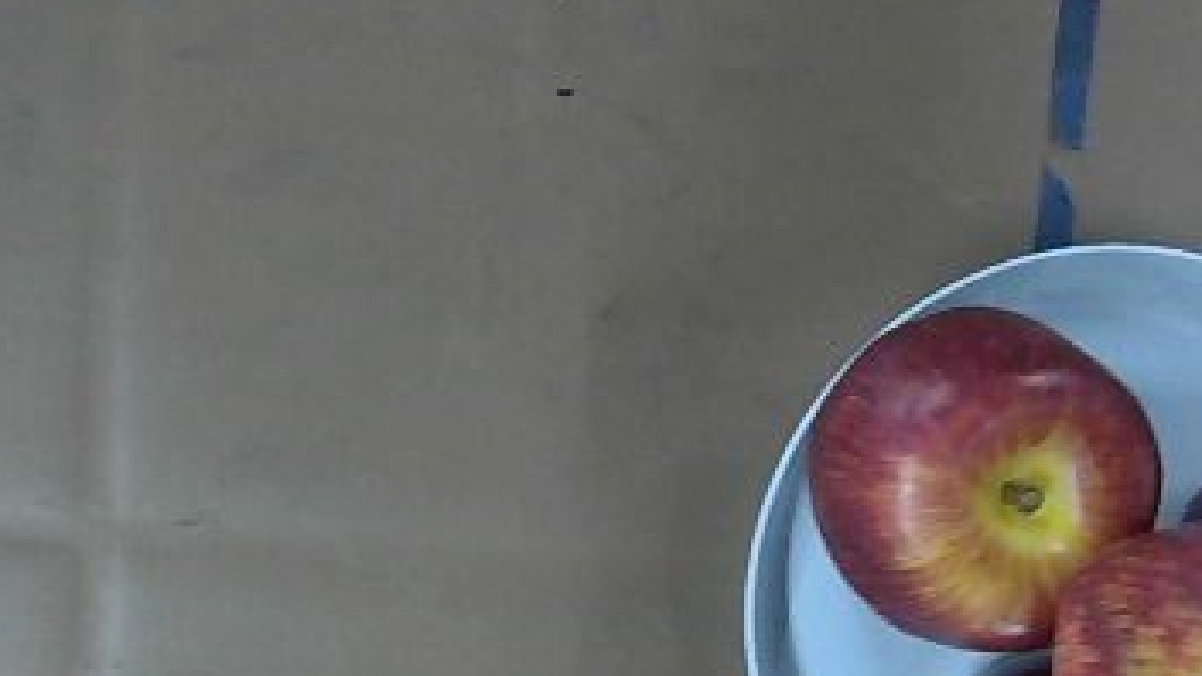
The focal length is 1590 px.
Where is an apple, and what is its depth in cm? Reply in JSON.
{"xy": [985, 455], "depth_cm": 33.8}
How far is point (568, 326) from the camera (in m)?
0.40
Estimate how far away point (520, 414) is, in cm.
40.1
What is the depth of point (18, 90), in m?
0.38
